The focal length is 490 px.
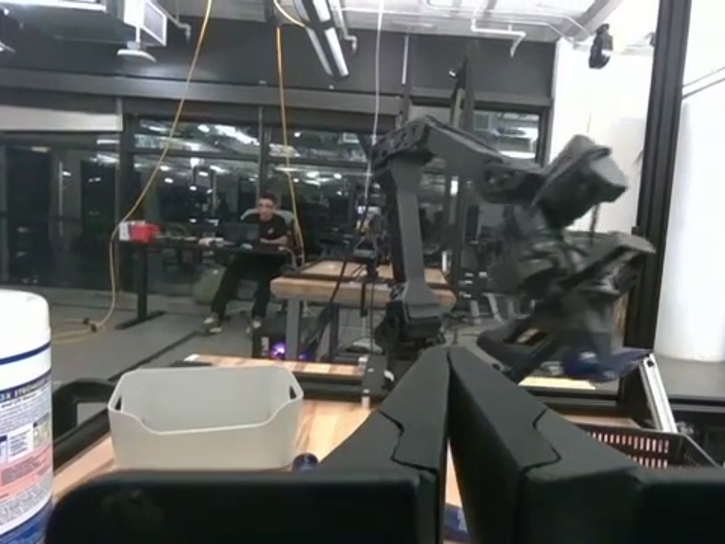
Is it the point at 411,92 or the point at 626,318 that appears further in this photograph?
the point at 411,92

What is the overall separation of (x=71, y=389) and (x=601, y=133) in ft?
11.977

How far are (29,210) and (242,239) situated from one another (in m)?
1.779

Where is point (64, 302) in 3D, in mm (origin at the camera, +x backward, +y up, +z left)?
(-3969, -242, 2297)

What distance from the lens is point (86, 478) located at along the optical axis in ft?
1.711

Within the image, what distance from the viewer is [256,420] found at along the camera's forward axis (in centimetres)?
63.3

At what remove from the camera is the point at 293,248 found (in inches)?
143.34

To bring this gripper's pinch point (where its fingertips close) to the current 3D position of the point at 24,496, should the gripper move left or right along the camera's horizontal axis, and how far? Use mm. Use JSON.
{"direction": "left", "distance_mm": 240}

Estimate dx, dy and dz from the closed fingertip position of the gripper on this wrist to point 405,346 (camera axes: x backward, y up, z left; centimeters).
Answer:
(-64.2, -9.5, -4.8)

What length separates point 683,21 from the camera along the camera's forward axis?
0.671 metres

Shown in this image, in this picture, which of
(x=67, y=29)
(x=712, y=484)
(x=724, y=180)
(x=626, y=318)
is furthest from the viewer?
(x=67, y=29)

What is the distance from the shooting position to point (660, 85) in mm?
680

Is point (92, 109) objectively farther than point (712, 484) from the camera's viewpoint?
Yes

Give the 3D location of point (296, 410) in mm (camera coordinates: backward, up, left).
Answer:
(-560, -156, 73)

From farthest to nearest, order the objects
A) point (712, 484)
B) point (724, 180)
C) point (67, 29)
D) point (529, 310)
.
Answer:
point (67, 29) > point (724, 180) > point (529, 310) > point (712, 484)

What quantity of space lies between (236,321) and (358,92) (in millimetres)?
2010

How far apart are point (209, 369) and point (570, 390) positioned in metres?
0.571

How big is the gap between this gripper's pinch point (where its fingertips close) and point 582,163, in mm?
443

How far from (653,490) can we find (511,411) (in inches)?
1.54

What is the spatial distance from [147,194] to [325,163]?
4.689 feet

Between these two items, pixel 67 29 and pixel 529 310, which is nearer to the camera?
pixel 529 310

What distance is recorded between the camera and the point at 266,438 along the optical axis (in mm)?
533

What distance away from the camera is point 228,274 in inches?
147.98

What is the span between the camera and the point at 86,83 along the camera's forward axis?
398.2 centimetres

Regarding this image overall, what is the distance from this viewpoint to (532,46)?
3653mm

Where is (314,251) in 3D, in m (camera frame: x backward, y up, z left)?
(-3.838, 0.156, 0.359)

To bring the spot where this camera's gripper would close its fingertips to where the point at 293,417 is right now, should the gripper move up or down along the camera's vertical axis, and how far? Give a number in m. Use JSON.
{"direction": "down", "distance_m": 0.143}
